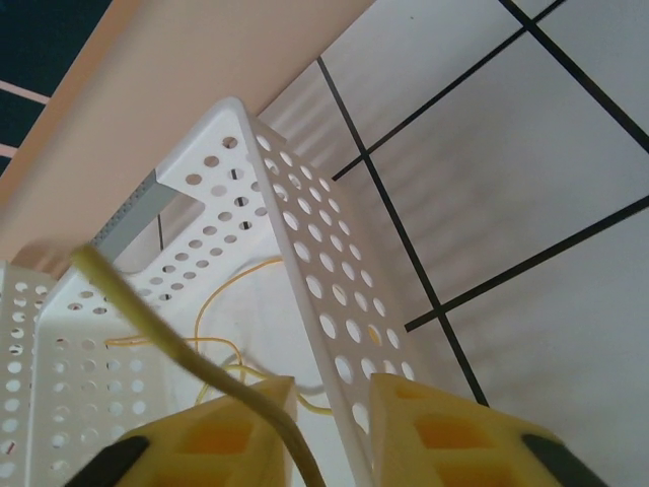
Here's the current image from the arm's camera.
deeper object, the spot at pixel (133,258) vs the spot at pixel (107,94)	The spot at pixel (133,258)
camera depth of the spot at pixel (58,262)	0.390 m
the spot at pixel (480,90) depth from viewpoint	0.194 m
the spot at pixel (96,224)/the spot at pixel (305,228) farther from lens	The spot at pixel (96,224)
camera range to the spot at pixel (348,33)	0.264 m
